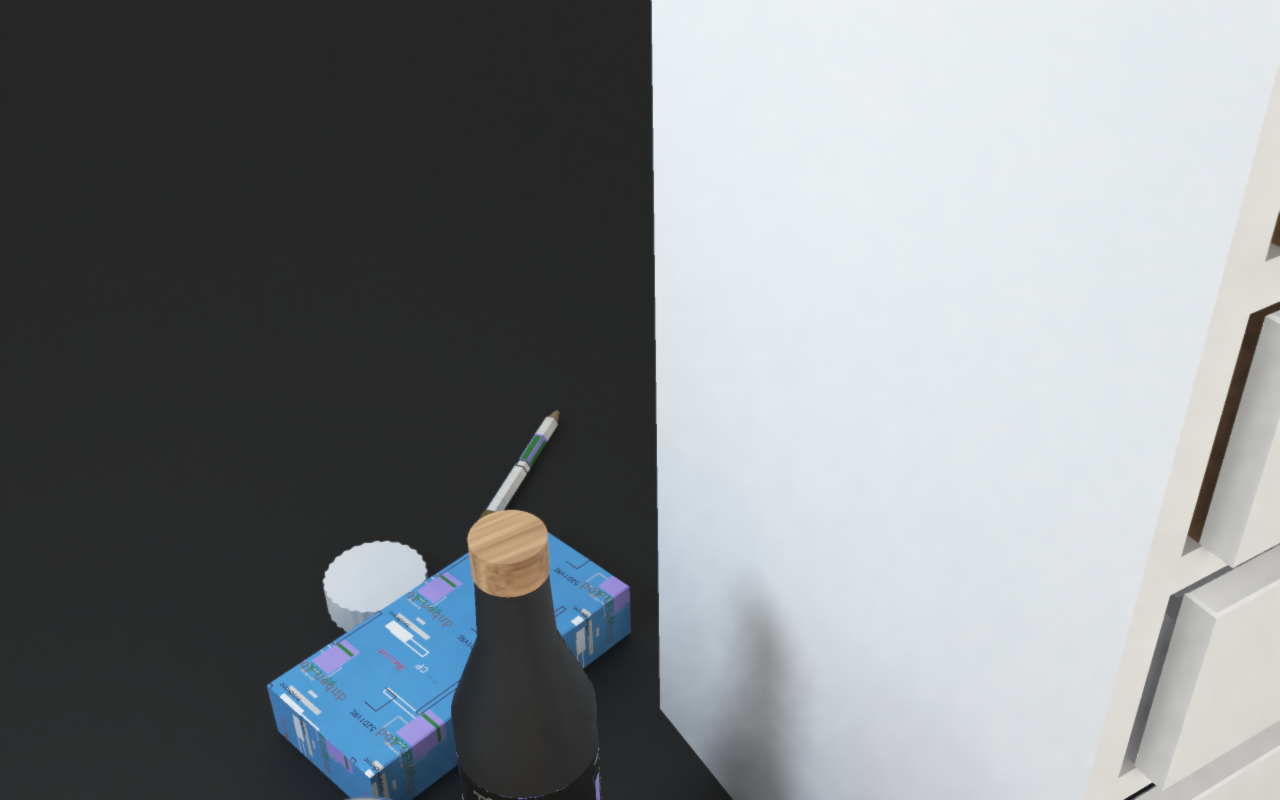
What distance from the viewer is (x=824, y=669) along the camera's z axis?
23.26 inches

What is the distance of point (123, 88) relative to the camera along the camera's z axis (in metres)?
1.416

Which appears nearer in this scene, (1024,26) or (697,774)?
(1024,26)

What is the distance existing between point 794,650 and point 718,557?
5.9 centimetres

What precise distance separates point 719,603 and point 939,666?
0.163m

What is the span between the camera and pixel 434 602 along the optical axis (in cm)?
78.6

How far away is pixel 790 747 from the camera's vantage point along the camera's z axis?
644 mm

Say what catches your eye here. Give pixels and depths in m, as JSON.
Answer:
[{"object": "pencil", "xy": [523, 465], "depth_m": 0.922}, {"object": "bottle", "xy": [521, 677], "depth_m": 0.561}]

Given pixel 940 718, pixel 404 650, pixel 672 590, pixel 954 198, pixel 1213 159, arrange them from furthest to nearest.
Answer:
1. pixel 404 650
2. pixel 672 590
3. pixel 940 718
4. pixel 954 198
5. pixel 1213 159

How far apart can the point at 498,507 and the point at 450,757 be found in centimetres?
19.5

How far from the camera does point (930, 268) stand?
442mm

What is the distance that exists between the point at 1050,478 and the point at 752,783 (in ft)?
1.056

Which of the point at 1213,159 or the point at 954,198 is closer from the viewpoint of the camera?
the point at 1213,159

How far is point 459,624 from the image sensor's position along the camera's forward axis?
30.41 inches

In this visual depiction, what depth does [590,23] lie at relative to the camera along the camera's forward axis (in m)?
1.528

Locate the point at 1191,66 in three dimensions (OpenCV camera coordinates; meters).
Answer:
(0.127, -0.077, 0.333)

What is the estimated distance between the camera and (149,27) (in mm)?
1539

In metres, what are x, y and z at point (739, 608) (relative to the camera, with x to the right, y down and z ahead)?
(0.044, 0.093, 0.643)
